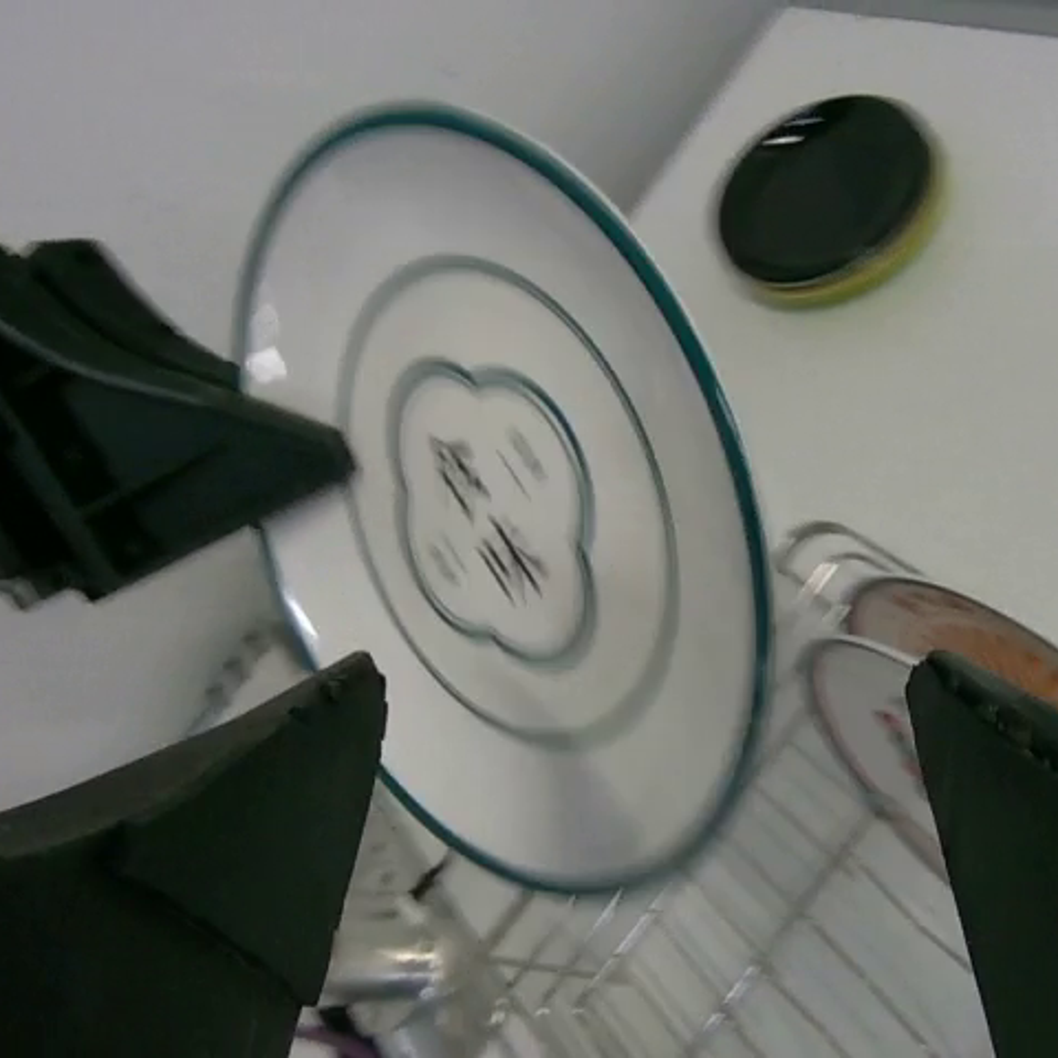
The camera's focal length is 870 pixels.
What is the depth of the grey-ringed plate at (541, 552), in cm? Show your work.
Real size ≈ 16.9 cm
Edges: (392, 108), (614, 886)
Size in pixels = √((614 − 392)² + (886 − 108)²) = 809 px
Depth = focal length × real size ÷ size in pixels = 870 × 16.9 ÷ 809 = 18.2 cm
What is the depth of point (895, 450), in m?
0.509
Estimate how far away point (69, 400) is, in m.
0.235
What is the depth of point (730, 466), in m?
0.143
